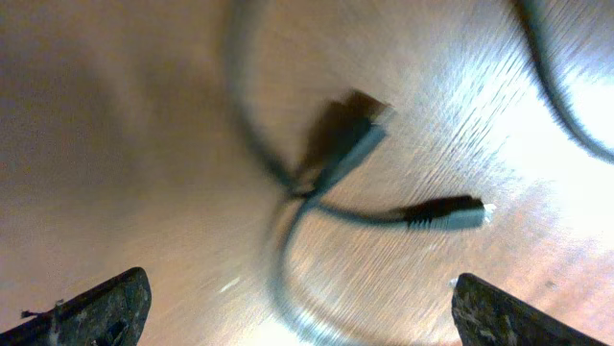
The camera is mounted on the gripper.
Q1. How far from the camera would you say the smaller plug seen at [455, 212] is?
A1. 17.3 cm

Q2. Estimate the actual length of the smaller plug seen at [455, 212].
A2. 4.9 cm

